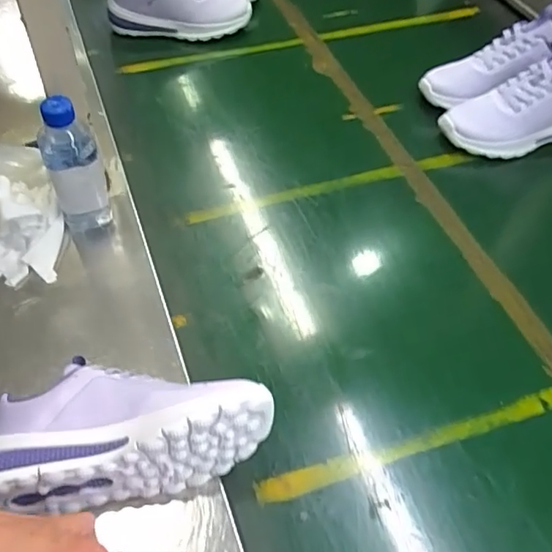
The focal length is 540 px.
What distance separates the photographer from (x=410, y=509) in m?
0.51

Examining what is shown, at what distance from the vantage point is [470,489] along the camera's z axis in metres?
0.52

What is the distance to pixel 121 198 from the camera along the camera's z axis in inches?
26.49

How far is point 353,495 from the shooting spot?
1.645 ft

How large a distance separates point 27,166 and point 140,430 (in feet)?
1.24

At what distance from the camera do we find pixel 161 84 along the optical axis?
2.803ft

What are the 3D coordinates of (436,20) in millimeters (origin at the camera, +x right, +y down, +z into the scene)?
(294, -475, 1034)

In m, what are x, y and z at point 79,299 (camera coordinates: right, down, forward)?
(-0.216, 0.026, 0.576)

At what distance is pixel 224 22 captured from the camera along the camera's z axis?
89.1cm

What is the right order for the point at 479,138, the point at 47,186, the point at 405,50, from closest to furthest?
the point at 47,186 < the point at 479,138 < the point at 405,50

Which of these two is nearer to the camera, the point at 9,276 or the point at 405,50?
the point at 9,276

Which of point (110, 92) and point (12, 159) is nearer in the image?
point (12, 159)

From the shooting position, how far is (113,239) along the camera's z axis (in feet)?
2.13

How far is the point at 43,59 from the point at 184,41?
418mm

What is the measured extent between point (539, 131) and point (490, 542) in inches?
21.60

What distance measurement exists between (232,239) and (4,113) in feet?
1.35

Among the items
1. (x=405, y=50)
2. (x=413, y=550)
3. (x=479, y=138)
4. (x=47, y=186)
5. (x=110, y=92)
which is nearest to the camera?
(x=413, y=550)

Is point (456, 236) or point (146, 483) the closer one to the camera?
point (146, 483)

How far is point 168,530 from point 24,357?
263mm

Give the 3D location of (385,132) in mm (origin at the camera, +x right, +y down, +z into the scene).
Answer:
(156, -208, 805)

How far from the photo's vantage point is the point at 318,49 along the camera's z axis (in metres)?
0.92

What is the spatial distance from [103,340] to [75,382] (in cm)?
9.5

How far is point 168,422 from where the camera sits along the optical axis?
40.1cm
